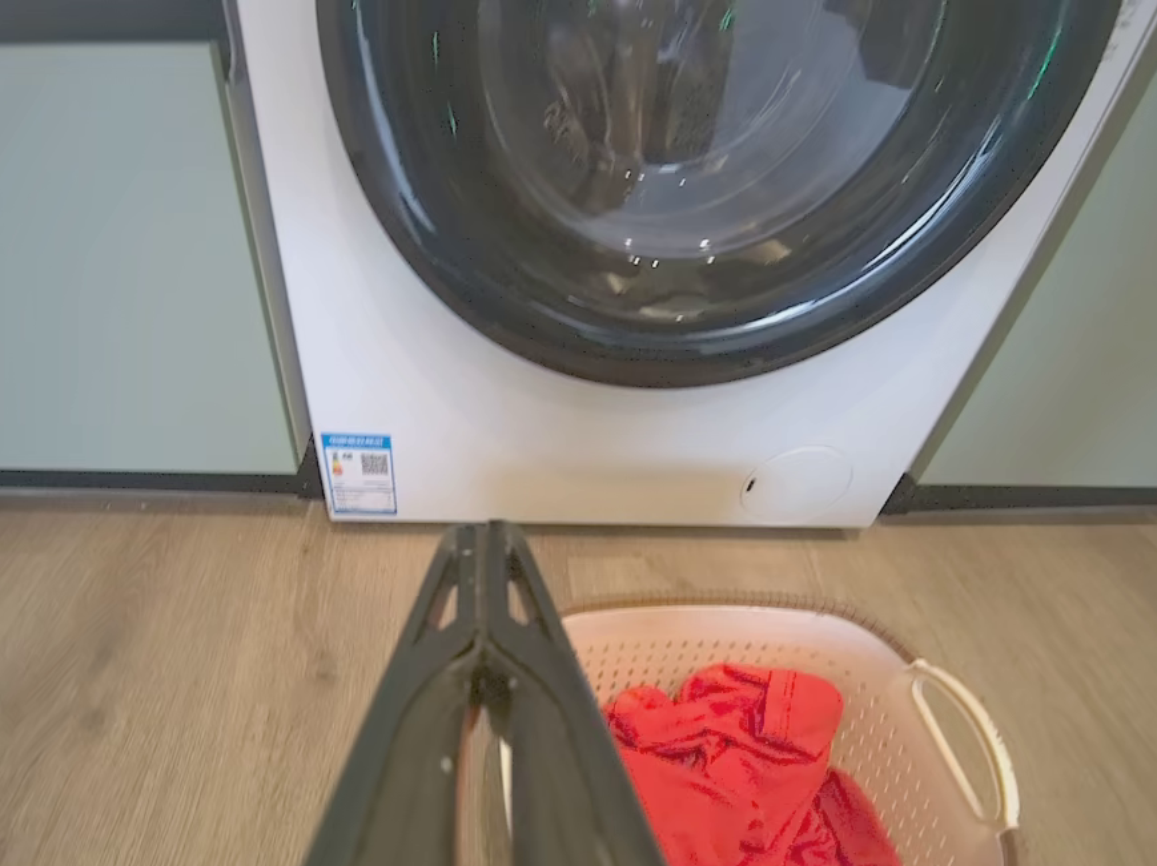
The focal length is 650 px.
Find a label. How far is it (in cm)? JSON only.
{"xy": [353, 454], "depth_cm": 64.1}
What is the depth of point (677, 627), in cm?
49.7
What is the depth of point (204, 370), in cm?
58.4
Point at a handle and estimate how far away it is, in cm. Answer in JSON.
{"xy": [927, 673], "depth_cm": 43.5}
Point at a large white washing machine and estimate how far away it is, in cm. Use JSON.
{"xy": [661, 217], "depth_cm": 49.7}
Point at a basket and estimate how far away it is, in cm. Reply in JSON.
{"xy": [643, 643], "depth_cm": 50.7}
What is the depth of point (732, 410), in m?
0.608
